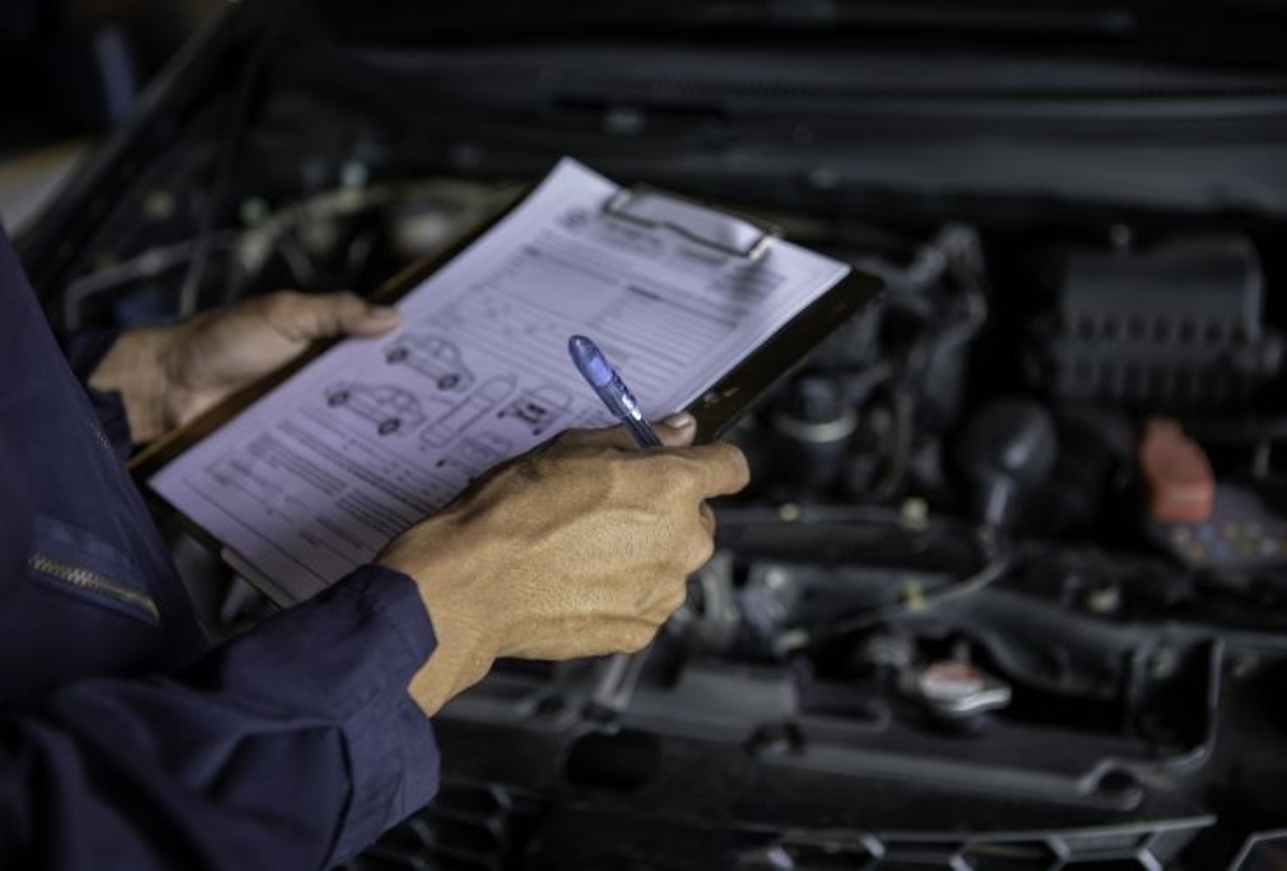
Input: Width of the blue pen seen at x=612, y=389 please.
Output: 1.0 centimeters
Input: Actual length of the clipboard seen at x=636, y=216, please.
A) 30.9 centimeters B) 58.4 centimeters
Output: A)
Input: How far off is the white paper form seen at x=479, y=378 from whoever took this picture?
A) 81.8 centimeters B) 165.3 centimeters C) 235.0 centimeters D) 116.2 centimeters
Output: A)
